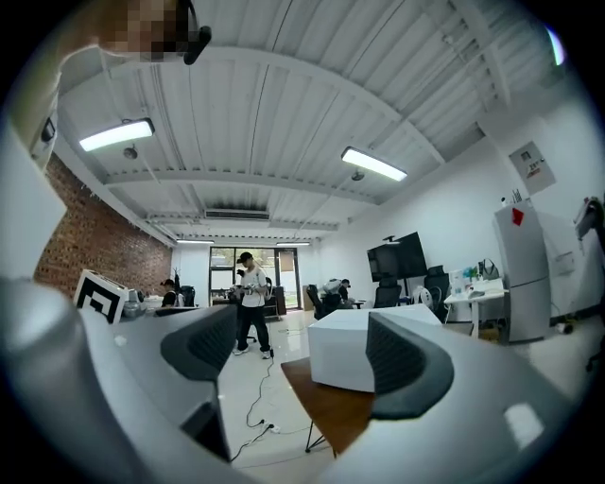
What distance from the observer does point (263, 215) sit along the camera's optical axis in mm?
3662

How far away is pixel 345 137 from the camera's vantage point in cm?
191.0

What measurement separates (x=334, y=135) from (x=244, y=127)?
131.8cm

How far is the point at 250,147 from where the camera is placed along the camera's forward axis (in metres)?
1.969

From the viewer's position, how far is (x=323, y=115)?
1585 mm

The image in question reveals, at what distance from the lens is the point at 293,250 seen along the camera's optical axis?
5010 mm

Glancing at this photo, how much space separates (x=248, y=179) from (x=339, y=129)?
1.770m

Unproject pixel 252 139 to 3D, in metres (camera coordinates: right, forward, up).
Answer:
(-0.702, 1.839, 1.421)

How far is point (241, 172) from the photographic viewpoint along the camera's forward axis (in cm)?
240.8

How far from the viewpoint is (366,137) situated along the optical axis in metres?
1.879

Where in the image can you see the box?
[339,359]

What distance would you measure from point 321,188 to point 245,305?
2.628 m

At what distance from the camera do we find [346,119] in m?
1.631

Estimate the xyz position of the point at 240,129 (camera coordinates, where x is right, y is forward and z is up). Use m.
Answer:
(-0.835, 1.648, 1.486)

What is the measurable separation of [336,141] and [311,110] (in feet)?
2.127
